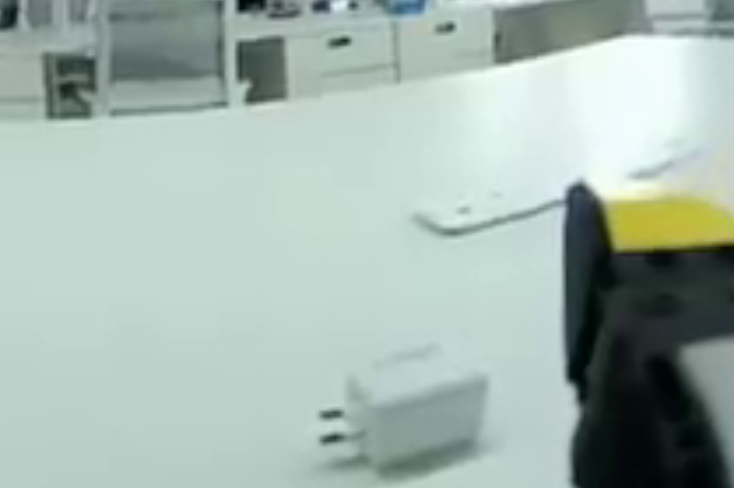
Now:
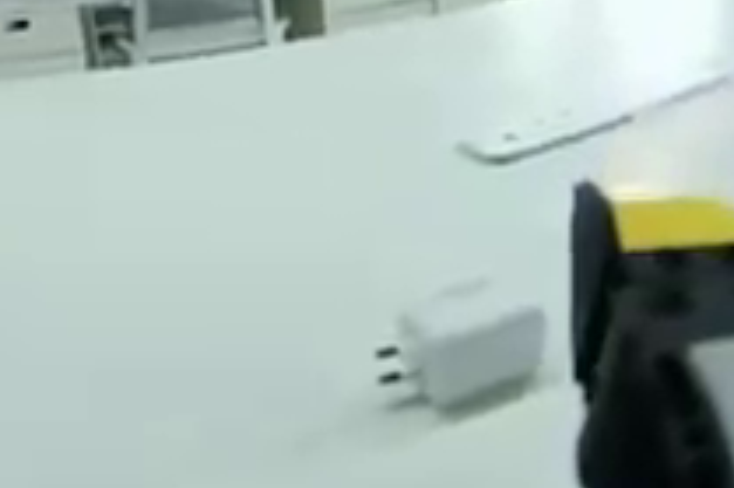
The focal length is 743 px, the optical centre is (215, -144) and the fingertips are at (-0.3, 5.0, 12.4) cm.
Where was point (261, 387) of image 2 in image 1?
[209, 441]
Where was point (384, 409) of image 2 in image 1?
[326, 468]
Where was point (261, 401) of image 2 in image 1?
[209, 455]
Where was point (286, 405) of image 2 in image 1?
[239, 462]
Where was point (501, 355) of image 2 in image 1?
[443, 420]
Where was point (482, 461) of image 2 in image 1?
out of view
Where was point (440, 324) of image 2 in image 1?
[386, 388]
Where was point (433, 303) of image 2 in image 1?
[381, 367]
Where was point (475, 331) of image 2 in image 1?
[420, 396]
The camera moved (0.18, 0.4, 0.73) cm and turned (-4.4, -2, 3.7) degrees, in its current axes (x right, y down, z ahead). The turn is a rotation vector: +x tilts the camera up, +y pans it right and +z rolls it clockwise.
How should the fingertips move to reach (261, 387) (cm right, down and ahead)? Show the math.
In image 1: (209, 441)
Lens distortion: too large to triangulate
Depth by eye ~ 24.8 cm
Right of the camera ~ 1.9 cm
Down from the camera ~ 21.9 cm
Offset = (right, down, depth) - fingertips = (1.9, 21.9, 24.8) - (-0.3, 5.0, 12.4) = (2.2, 16.9, 12.4) cm
Between the fingers? no
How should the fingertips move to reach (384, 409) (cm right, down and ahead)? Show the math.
In image 1: (326, 468)
Lens distortion: too large to triangulate
Depth by eye ~ 21.9 cm
Right of the camera ~ 6.4 cm
Down from the camera ~ 21.0 cm
Offset = (right, down, depth) - fingertips = (6.4, 21.0, 21.9) - (-0.3, 5.0, 12.4) = (6.7, 16.0, 9.5) cm
Between the fingers? no
